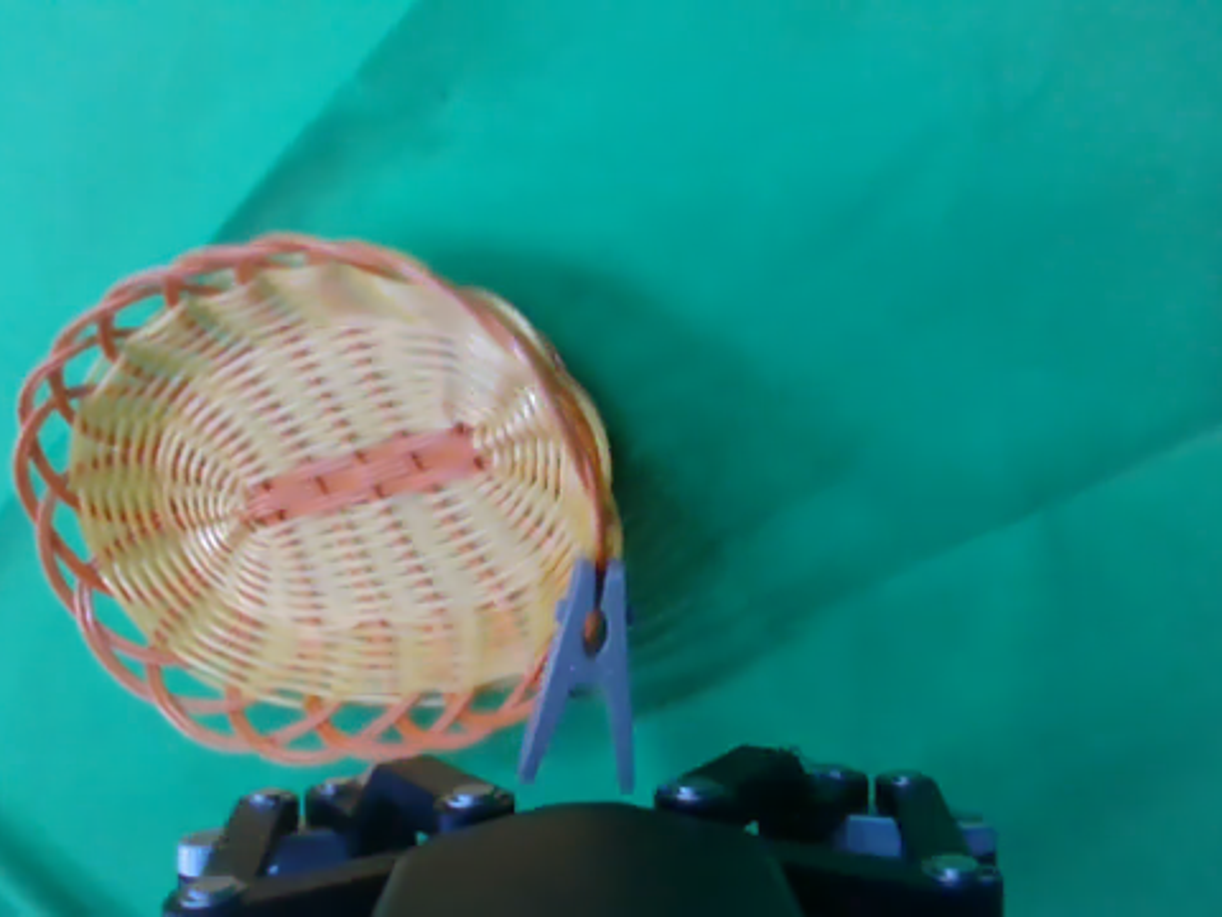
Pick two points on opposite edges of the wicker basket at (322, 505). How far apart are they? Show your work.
Actual size ≈ 15.1 cm
Edges: (279, 238), (353, 758)
Size in the image = √((353 − 279)² + (758 − 238)²) = 525 px
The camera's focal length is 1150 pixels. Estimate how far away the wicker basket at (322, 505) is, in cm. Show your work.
Distance from the camera = focal length × actual size / size in the image = 1150 × 15.1 / 525 = 33.1 cm
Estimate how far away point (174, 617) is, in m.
0.35
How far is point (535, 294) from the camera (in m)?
0.31
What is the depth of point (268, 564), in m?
0.35
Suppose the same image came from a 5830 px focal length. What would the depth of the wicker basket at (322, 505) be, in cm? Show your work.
Distance from the camera = focal length × actual size / size in the image = 5830 × 15.1 / 525 = 167.7 cm
